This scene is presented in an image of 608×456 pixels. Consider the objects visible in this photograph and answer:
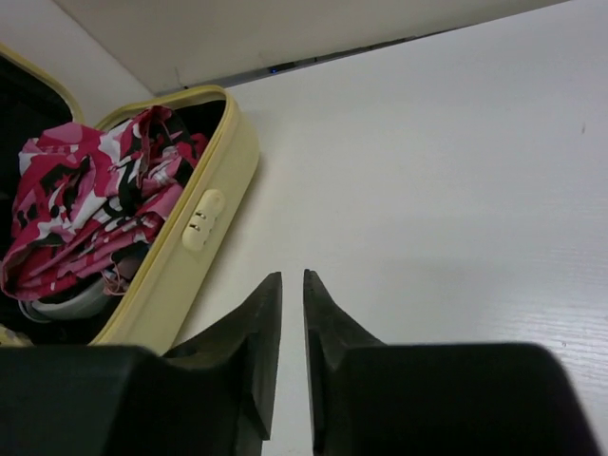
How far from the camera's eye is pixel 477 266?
34.1cm

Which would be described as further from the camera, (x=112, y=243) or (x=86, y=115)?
(x=86, y=115)

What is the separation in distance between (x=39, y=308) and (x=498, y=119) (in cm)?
63.8

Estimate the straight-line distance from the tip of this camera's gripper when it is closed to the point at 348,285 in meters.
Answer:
0.254

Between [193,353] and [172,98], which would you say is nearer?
[193,353]

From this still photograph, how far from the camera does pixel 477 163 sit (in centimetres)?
39.7

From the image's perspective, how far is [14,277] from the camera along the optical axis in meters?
0.512

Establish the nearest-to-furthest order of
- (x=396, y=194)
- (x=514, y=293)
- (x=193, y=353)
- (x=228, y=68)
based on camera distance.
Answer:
(x=193, y=353) → (x=514, y=293) → (x=396, y=194) → (x=228, y=68)

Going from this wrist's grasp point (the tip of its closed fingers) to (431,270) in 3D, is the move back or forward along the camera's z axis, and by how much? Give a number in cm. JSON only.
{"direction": "forward", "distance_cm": 21.1}

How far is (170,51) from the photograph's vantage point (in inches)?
30.67

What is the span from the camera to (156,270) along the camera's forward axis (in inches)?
15.81

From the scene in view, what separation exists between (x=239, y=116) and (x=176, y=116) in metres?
0.115

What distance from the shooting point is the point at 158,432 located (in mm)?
39

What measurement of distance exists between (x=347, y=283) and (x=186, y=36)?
24.20 inches

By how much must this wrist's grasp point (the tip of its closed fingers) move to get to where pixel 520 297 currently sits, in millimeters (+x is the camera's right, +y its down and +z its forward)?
(184, 37, 161)

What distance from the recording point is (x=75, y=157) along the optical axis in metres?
0.550

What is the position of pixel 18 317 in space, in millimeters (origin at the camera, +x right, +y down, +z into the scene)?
(-403, 122, 520)

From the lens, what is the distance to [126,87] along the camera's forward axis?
868 millimetres

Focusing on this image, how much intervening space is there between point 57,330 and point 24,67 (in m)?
0.450

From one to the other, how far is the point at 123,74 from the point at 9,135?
0.314m

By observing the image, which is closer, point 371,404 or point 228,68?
point 371,404

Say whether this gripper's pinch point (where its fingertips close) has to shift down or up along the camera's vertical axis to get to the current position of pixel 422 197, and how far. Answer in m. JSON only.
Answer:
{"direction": "up", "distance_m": 0.056}

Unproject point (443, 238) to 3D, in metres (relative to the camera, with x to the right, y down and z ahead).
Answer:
(0.136, 0.008, 0.372)

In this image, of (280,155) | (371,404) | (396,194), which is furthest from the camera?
(280,155)

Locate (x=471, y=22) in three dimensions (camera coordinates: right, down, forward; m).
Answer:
(0.237, -0.298, 0.531)

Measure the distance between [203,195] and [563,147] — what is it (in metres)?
0.383

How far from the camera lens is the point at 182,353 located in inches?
2.94
